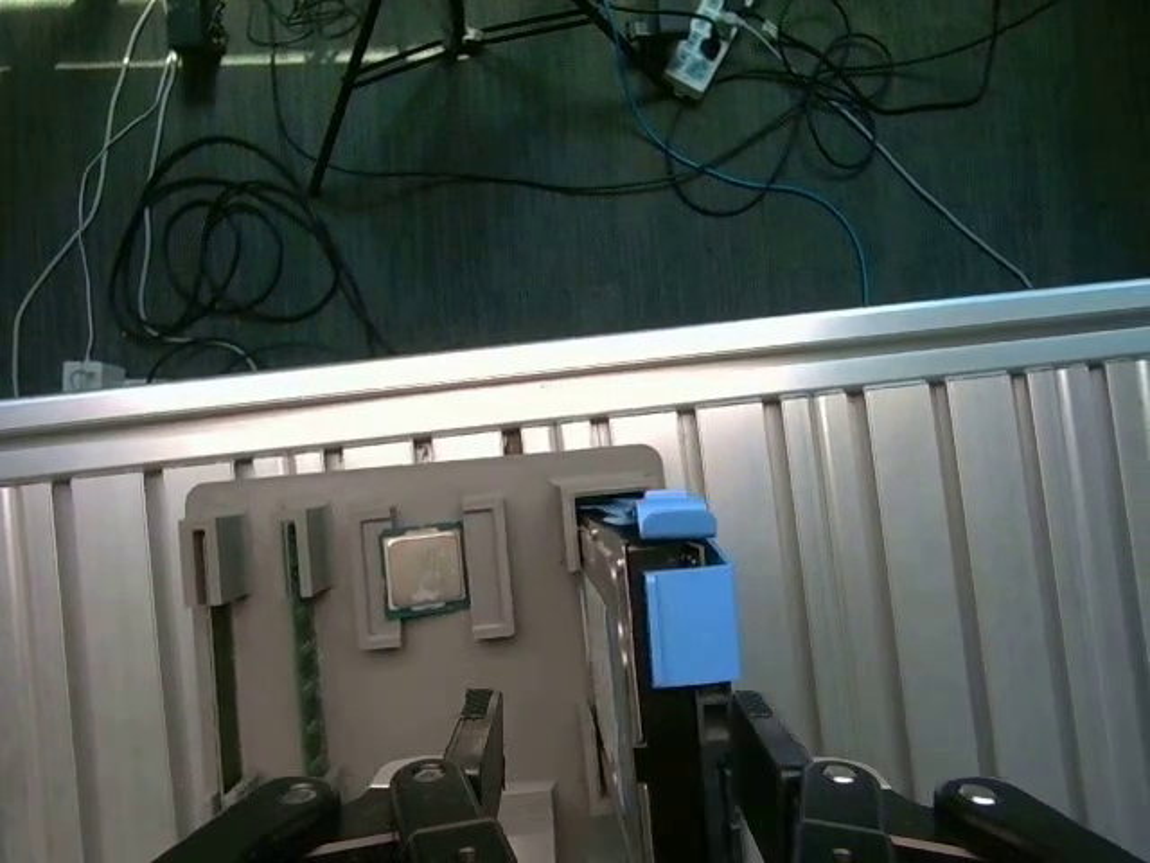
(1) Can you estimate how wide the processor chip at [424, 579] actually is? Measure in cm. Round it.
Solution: roughly 3 cm
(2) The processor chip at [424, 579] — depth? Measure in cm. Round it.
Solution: I'd say 30 cm.
